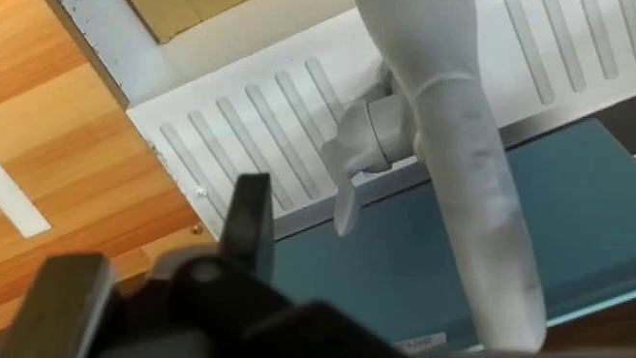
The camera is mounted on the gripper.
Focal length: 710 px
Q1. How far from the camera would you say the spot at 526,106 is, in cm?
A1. approx. 41.1 centimeters

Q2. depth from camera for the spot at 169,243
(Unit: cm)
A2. approx. 46.8 centimeters

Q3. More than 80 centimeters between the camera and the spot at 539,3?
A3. no

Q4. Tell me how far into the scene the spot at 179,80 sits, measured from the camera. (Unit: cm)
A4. approx. 41.5 centimeters

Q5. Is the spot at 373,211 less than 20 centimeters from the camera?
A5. no

